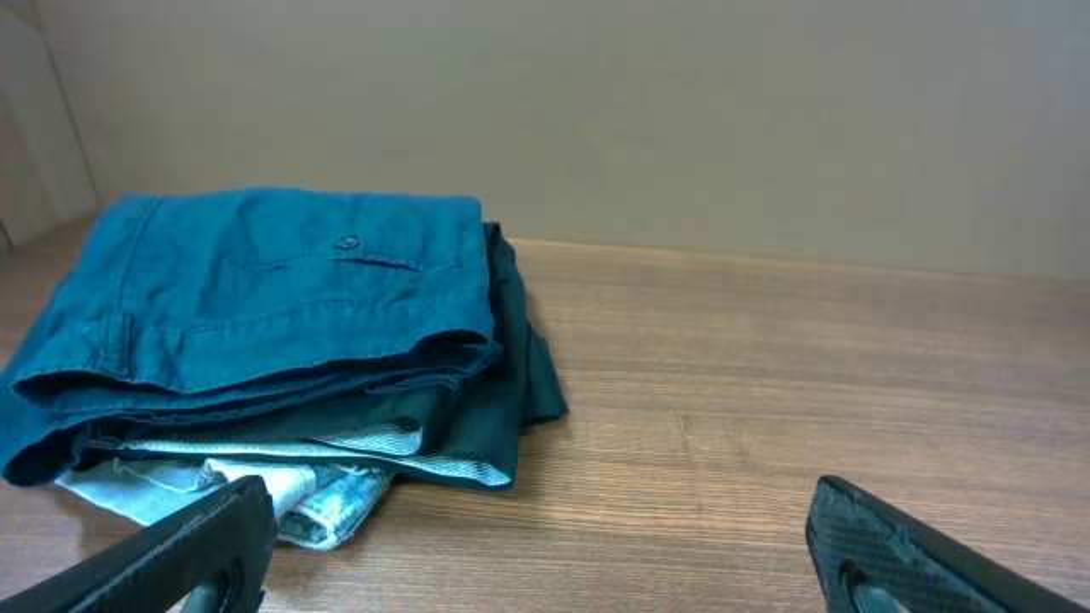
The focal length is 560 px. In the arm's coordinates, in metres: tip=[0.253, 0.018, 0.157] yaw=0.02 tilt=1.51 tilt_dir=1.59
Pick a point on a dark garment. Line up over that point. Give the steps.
Dark garment: at (467, 419)
Spot straight below the gripper: below the picture
Gap right in the picture ≈ -0.034 m
Gap up in the picture ≈ 0.156 m
Picture right, in the arm's axes = (cos(yaw), sin(yaw)) = (cos(0.02), sin(0.02)) = (1.000, 0.020)
Picture up, in the arm's axes = (-sin(yaw), cos(yaw)) = (-0.020, 1.000)
Move = gap right × picture right + gap up × picture up = -0.034 × (1.000, 0.020) + 0.156 × (-0.020, 1.000) = (-0.037, 0.155) m
Goal = tip + move = (0.253, 0.018) + (-0.037, 0.155) = (0.216, 0.173) m
Distance to move = √((-0.037)² + 0.155²) = 0.159 m
Already lined up (within 0.02 m)? 0.159 ≥ 0.02, so no
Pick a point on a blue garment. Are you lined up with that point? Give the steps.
Blue garment: at (251, 300)
Spot straight below the gripper: below the picture
Gap right in the picture ≈ -0.159 m
Gap up in the picture ≈ 0.201 m
Picture right, in the arm's axes = (cos(yaw), sin(yaw)) = (cos(0.02), sin(0.02)) = (1.000, 0.020)
Picture up, in the arm's axes = (-sin(yaw), cos(yaw)) = (-0.020, 1.000)
Move = gap right × picture right + gap up × picture up = -0.159 × (1.000, 0.020) + 0.201 × (-0.020, 1.000) = (-0.163, 0.198) m
Goal = tip + move = (0.253, 0.018) + (-0.163, 0.198) = (0.090, 0.216) m
Distance to move = √((-0.163)² + 0.198²) = 0.256 m
Lined up (within 0.02 m)? 0.256 ≥ 0.02, so no
